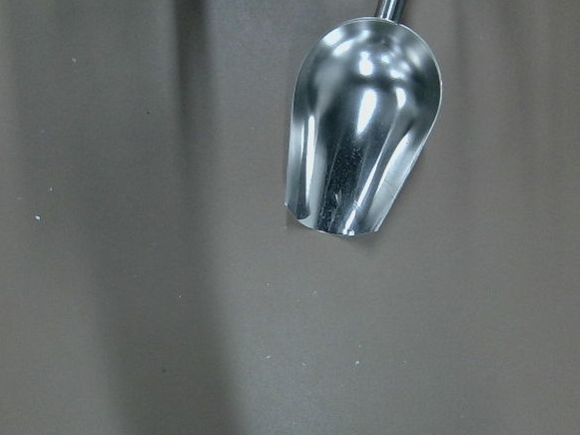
How far back from the lens is the surface at <43, 383>?
=> 34.0 cm
Looking at this photo, what's the depth of the surface at <116, 304>?
=> 34.0 cm
Please tell me the depth of the surface at <420, 96> as seen from the camera.
=> 31.1 cm
Distance of the surface at <269, 134> from the lens?
=> 33.8 cm
How far is the surface at <540, 294> from me, looking through this camera?
=> 34.8 cm
Give me the depth of the surface at <229, 185>.
=> 33.9 cm
From where this photo was taken, how far away is the surface at <214, 57>?
=> 33.5 cm
